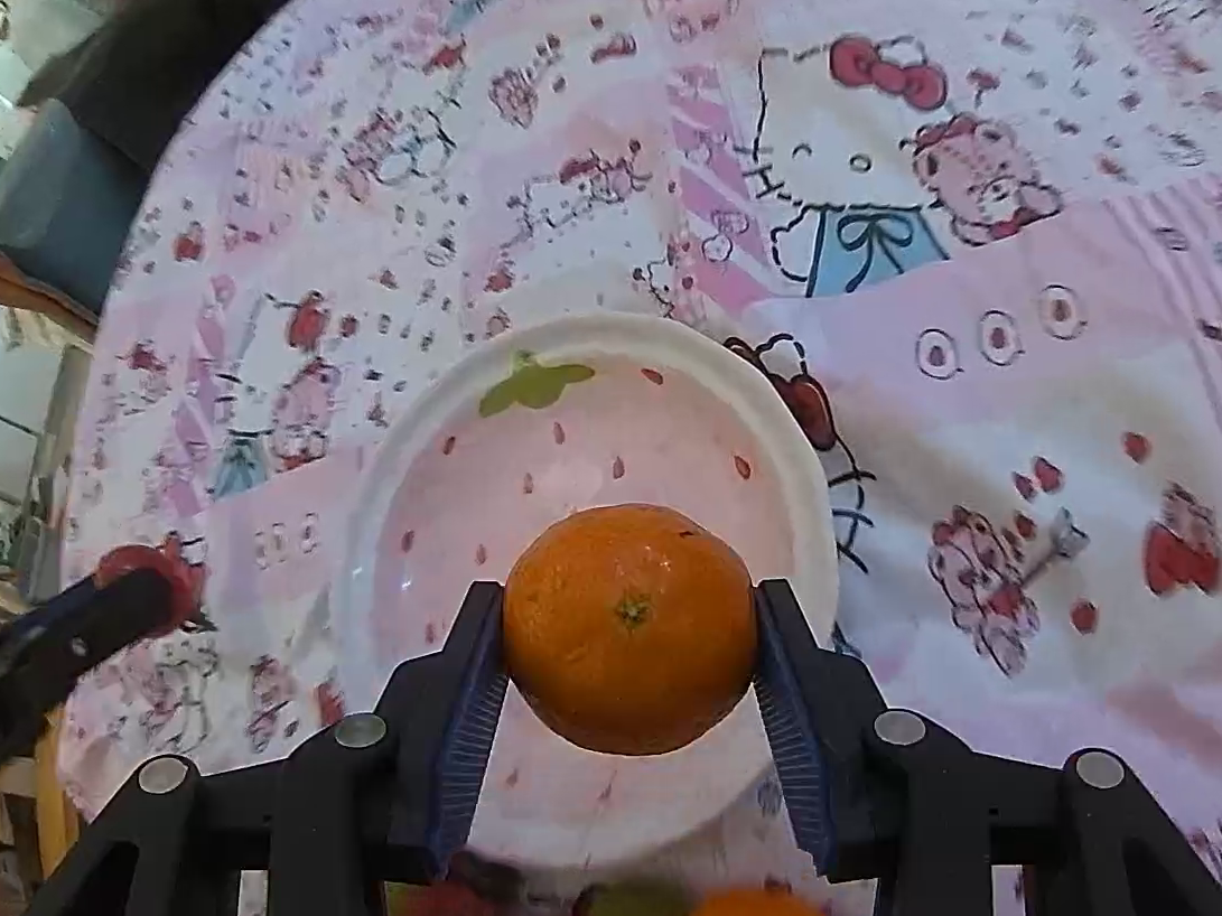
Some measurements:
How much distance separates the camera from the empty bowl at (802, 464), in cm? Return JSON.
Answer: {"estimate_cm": 20.9}
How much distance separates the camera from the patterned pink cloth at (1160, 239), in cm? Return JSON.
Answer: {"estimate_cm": 17.2}
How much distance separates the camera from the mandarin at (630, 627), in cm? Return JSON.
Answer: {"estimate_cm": 9.9}
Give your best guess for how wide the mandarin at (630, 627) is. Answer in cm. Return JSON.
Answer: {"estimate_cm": 4.0}
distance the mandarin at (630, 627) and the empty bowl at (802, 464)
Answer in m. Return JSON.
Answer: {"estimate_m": 0.124}
